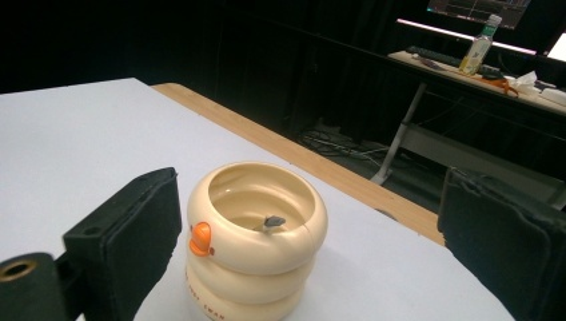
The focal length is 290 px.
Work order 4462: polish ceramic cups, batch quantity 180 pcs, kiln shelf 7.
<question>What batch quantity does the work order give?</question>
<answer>The work order gives a batch quantity of 180 pcs.</answer>
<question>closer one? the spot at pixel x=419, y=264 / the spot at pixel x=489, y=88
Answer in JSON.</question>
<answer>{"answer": "spot at pixel x=419, y=264"}</answer>
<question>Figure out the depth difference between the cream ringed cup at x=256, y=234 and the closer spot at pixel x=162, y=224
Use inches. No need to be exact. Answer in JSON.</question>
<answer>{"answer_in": 4}</answer>
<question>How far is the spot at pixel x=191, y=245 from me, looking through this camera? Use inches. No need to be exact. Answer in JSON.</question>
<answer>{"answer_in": 7}</answer>
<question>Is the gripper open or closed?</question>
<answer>It is open.</answer>
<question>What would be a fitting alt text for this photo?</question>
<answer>A robot gripper's dark jaws are positioned around a cream container with an orange beak-like bump on a white table.</answer>
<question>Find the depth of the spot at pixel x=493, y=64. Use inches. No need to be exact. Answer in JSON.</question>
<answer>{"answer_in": 53}</answer>
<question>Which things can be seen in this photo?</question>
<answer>In view are dark gripper jaws, a cream ringed container, a white table with a wooden edge, and another table behind with a bottle and some clutter on it.</answer>
